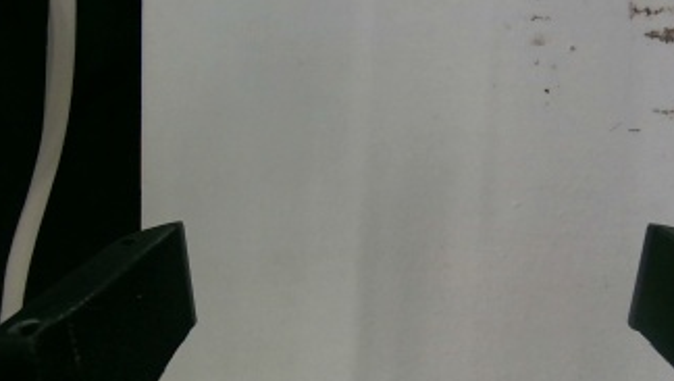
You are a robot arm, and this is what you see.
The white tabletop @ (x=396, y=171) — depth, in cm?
Roughly 20.3 centimetres from the viewpoint.

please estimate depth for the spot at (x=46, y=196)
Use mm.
Close to 265 millimetres.

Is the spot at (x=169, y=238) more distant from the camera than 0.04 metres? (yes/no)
yes

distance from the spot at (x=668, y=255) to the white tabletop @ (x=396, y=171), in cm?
roughly 12.9 centimetres

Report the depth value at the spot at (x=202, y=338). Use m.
I'd say 0.212 metres.

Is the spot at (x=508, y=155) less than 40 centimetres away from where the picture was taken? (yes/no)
yes

